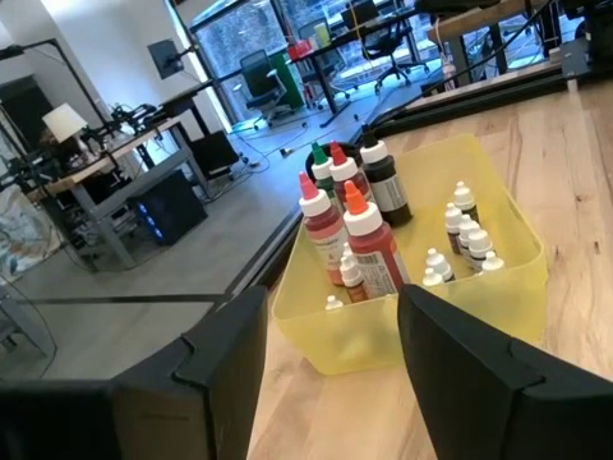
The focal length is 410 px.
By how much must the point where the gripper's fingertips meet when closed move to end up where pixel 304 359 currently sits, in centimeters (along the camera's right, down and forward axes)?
(-1.0, 8.9, 23.9)

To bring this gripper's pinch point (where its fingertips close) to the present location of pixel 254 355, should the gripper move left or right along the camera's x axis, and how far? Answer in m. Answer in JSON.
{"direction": "left", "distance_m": 0.019}

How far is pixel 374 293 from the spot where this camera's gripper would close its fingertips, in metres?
0.246

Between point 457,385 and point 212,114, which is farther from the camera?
point 212,114

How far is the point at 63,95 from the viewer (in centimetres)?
431.4

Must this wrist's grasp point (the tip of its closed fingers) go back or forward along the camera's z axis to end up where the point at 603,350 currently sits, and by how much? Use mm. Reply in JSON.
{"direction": "forward", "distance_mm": 138}

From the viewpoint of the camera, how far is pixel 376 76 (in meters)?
4.716

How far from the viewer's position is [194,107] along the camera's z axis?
4.563 metres

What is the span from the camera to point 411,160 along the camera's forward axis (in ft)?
1.549

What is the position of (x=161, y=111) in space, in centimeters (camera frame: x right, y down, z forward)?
(-149.9, -122.0, 423.8)

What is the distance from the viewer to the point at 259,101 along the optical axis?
17.472 feet

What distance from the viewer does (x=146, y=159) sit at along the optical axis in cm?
419.7

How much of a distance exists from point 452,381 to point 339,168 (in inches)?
14.28

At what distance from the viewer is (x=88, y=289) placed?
3.469 m

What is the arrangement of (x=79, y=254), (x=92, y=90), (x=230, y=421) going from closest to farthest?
(x=230, y=421) < (x=79, y=254) < (x=92, y=90)

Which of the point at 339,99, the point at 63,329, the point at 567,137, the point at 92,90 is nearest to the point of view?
the point at 567,137

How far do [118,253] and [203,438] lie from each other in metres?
3.840

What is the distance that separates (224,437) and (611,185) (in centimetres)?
43.3

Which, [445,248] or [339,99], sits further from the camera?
[339,99]

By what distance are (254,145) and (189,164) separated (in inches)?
41.68

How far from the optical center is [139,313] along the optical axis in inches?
105.09

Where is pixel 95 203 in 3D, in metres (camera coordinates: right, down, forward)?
(-1.820, -0.226, 3.507)

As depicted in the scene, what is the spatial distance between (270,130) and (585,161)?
16.978ft

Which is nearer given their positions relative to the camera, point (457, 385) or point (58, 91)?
point (457, 385)

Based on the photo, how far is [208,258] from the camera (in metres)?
3.003

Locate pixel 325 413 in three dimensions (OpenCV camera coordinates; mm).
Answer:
(13, 130, 292)

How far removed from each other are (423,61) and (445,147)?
4.260 metres
